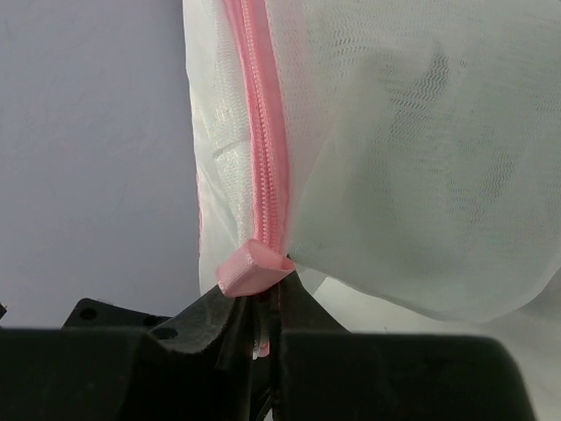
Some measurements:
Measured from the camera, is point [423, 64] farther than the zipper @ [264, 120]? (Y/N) Y
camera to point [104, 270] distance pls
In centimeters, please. 67.0
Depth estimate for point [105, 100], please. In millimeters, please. 618
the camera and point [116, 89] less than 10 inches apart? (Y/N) N
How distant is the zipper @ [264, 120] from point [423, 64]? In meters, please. 0.072
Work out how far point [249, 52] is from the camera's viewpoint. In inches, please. 4.1
